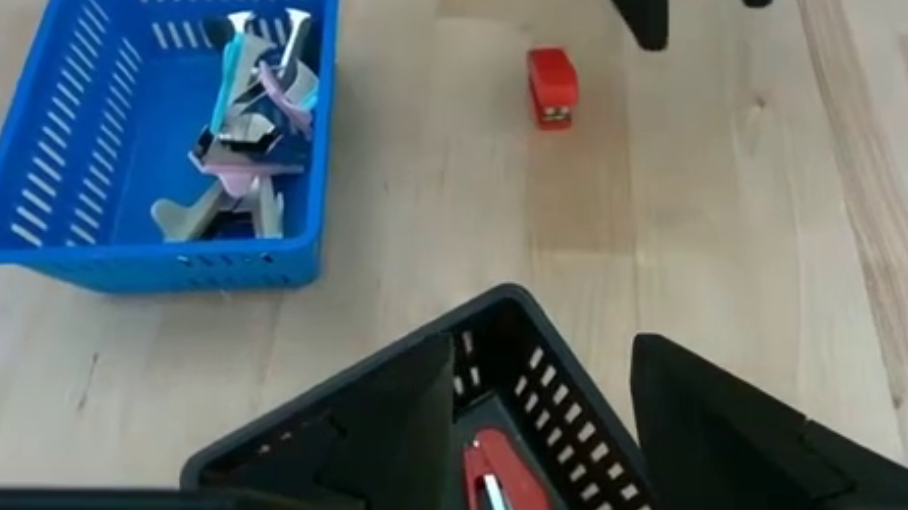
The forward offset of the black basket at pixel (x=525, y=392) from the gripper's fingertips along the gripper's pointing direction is 0.10 m.
